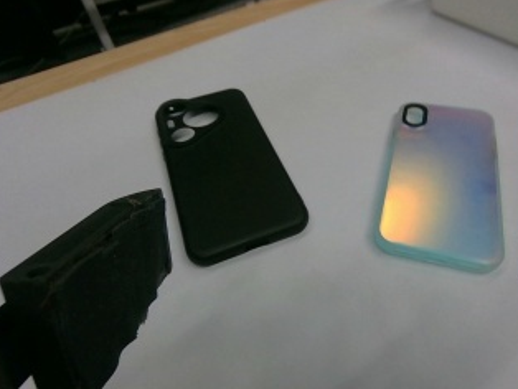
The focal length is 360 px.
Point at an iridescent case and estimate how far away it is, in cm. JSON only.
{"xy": [442, 187], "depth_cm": 24.7}
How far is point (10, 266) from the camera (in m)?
0.215
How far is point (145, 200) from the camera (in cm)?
8.1
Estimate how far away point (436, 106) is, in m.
0.308
